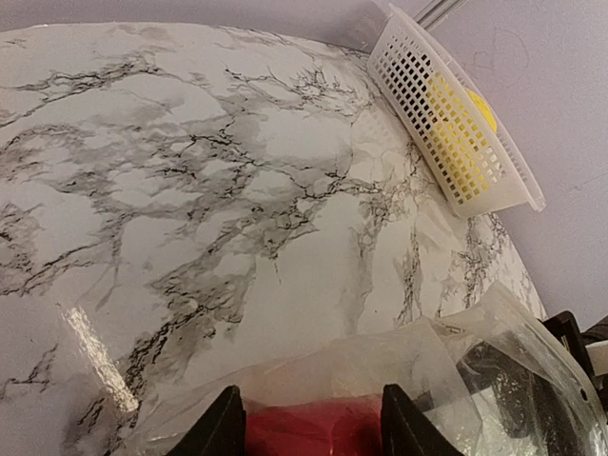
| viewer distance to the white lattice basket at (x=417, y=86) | 37.6 centimetres. |
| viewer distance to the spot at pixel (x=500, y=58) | 48.4 centimetres. |
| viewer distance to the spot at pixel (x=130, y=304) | 12.2 centimetres. |
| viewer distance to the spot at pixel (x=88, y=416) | 8.9 centimetres. |
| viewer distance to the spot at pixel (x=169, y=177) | 16.3 centimetres. |
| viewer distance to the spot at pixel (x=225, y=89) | 22.6 centimetres. |
